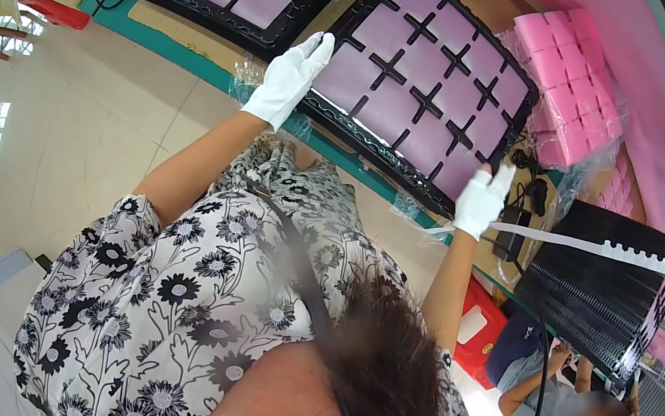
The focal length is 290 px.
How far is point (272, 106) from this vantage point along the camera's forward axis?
0.32 meters

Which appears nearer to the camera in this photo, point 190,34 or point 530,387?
point 190,34

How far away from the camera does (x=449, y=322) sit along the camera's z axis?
370mm

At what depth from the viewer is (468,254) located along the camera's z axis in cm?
39.5

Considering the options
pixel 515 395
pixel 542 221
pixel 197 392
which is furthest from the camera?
pixel 515 395

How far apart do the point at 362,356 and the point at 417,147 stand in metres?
0.36

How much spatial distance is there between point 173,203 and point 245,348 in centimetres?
22.9

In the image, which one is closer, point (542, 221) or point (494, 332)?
point (542, 221)

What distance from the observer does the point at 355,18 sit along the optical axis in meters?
0.38

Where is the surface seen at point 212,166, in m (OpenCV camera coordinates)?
(-0.143, -0.051, 0.319)

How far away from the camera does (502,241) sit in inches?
24.11

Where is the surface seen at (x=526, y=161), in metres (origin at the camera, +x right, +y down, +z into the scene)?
(0.476, -0.123, 0.587)

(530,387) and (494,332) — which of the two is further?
(494,332)

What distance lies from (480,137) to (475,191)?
0.430 feet

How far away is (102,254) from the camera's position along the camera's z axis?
0.520 feet

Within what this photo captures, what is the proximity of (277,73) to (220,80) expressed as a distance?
0.710ft

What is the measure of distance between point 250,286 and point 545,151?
0.71 metres

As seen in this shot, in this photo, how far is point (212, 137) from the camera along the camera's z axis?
310 mm

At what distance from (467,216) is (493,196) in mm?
58

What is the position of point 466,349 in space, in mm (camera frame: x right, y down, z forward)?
(686, 713, 1224)

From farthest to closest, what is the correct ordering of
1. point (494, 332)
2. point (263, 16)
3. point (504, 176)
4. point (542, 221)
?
point (494, 332) > point (542, 221) > point (504, 176) > point (263, 16)

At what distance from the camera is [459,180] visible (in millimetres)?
467

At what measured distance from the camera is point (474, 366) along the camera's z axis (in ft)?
3.56
